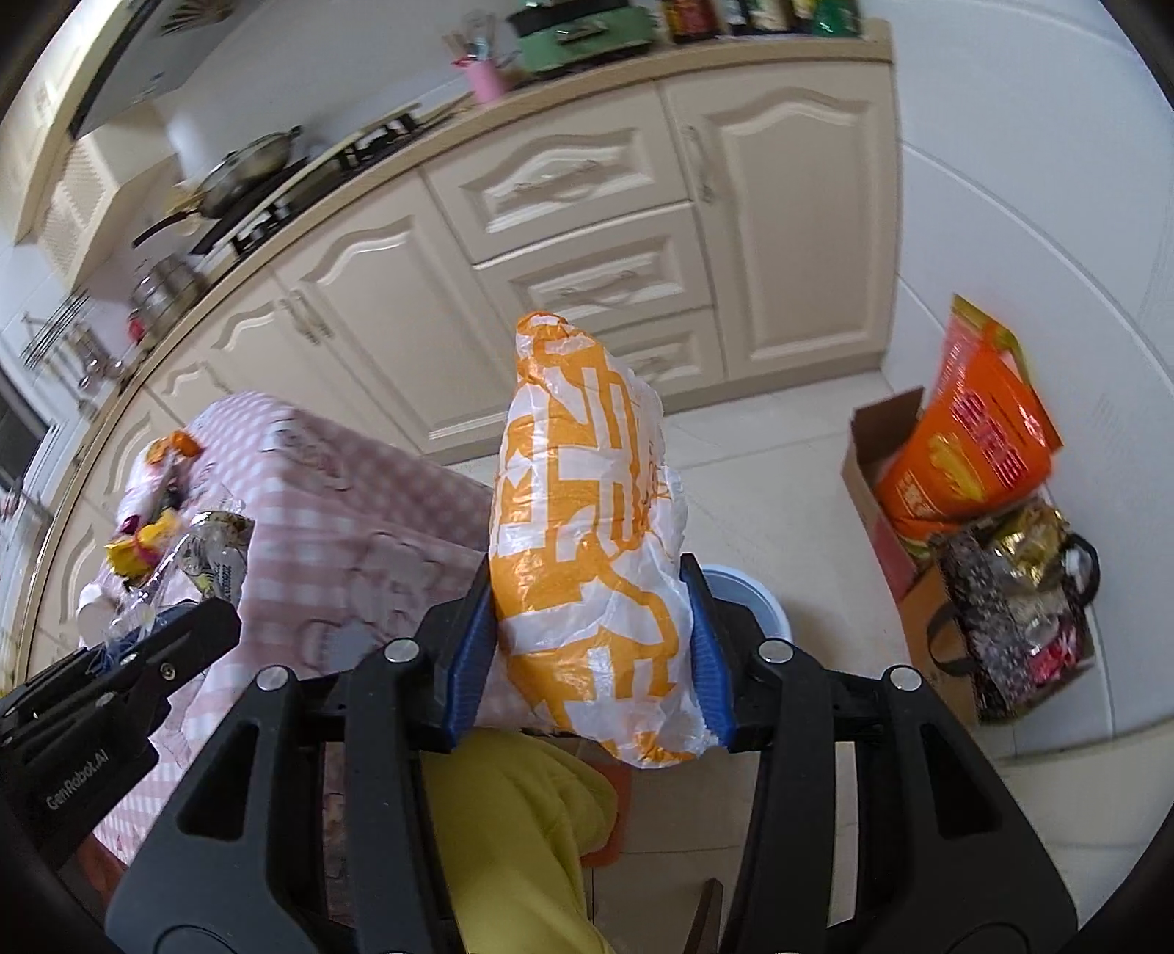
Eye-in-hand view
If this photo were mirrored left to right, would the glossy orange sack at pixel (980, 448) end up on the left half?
yes
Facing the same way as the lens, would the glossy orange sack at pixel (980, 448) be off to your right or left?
right
